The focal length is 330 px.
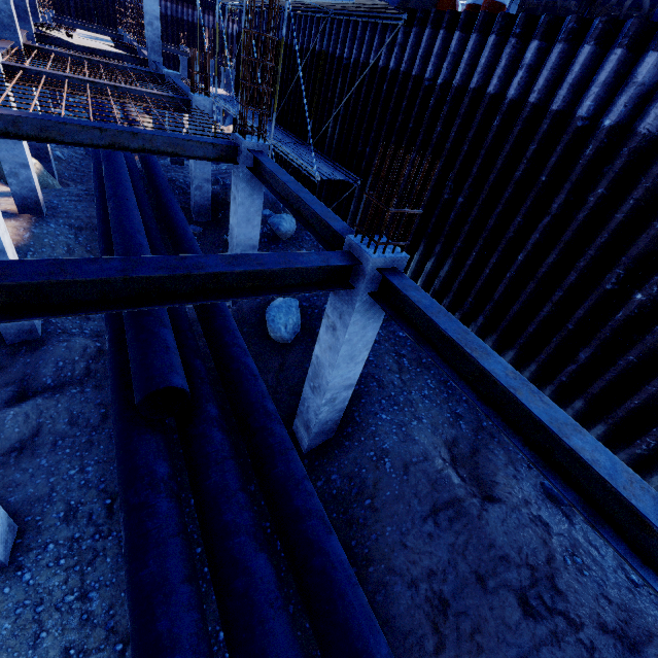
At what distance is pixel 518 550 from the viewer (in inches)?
195

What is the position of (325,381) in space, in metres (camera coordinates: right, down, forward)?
(-0.05, 0.85, 5.33)

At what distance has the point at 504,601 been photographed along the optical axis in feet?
15.1

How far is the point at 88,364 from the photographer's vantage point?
7.34m

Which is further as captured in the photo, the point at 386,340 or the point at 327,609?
the point at 386,340

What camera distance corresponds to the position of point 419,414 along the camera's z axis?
22.4ft

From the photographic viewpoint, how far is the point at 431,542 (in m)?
5.21

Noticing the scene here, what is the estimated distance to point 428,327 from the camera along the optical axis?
3673 mm

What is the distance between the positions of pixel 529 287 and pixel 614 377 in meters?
2.12

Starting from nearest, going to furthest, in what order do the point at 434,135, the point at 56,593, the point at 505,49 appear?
the point at 56,593, the point at 505,49, the point at 434,135

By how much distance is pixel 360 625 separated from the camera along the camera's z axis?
348 cm

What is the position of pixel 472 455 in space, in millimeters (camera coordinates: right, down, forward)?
(2762, 2447, 6354)

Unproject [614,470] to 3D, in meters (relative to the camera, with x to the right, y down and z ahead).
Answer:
(2.07, 1.02, 2.39)

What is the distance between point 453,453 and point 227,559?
4419mm

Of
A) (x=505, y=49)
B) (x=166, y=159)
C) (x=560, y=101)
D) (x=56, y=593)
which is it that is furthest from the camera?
(x=166, y=159)

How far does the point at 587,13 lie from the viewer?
6380 mm

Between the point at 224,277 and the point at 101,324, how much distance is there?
6.95 metres

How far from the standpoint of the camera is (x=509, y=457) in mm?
6257

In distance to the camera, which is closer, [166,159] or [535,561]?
[535,561]

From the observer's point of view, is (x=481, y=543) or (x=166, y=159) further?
(x=166, y=159)

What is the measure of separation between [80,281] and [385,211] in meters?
8.77

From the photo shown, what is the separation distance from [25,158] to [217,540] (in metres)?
11.6

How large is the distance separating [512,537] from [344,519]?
8.76ft
